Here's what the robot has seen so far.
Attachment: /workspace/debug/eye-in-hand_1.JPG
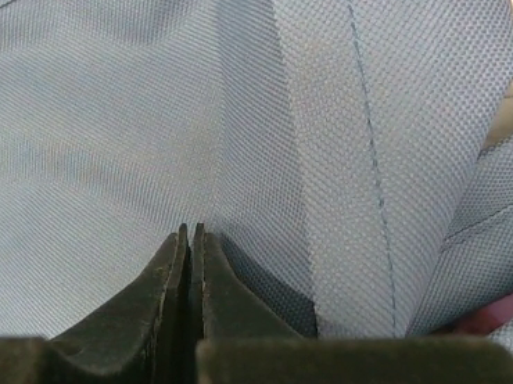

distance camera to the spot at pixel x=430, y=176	0.104 m
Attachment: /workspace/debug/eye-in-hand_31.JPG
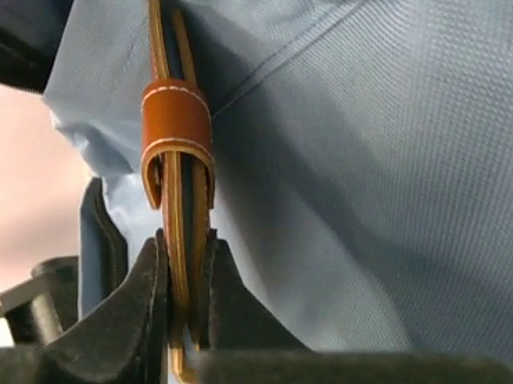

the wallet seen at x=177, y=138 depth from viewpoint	0.126 m
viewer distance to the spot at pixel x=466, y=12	0.084 m
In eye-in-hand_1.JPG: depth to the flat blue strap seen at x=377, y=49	0.106 m
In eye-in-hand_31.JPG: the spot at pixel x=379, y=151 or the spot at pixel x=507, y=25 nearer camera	the spot at pixel x=507, y=25
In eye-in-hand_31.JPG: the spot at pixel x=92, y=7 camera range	0.156 m
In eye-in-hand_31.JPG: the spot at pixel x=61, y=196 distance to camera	0.711 m
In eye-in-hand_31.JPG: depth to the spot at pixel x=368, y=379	0.033 m
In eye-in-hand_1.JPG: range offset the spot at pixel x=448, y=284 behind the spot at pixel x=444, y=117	0.029 m
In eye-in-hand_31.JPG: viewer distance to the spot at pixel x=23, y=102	0.604 m
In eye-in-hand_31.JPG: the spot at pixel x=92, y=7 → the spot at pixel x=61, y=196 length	0.597 m
